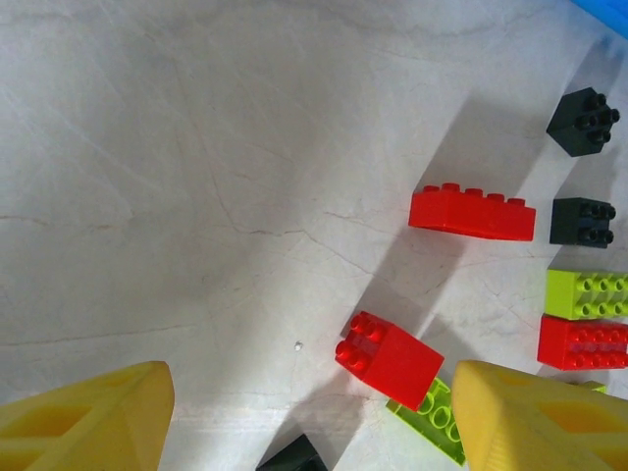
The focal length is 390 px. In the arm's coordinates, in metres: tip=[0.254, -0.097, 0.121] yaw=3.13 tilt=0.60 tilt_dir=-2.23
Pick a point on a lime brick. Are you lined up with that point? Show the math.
Lime brick: at (576, 294)
Spot straight below the gripper: (229, 311)
Error right in the picture ~ 0.222 m
Error up in the picture ~ -0.002 m
Picture right, in the arm's axes = (cos(yaw), sin(yaw)) = (cos(3.13), sin(3.13)) = (-1.000, 0.012)
Picture up, in the arm's axes = (-sin(yaw), cos(yaw)) = (-0.012, -1.000)
Move = error right * picture right + error up * picture up = 0.222 * (-1.000, 0.012) + (-0.002) * (-0.012, -1.000) = (-0.222, 0.005) m
Goal = tip + move = (0.254, -0.097) + (-0.222, 0.005) = (0.032, -0.092) m
Distance to move = sqrt((-0.222)**2 + 0.005**2) = 0.222 m
Lined up (within 0.02 m)? 0.222 >= 0.02, so no
